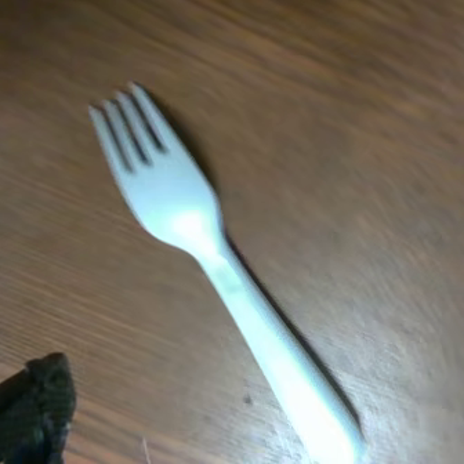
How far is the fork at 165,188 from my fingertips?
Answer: approximately 7.1 cm
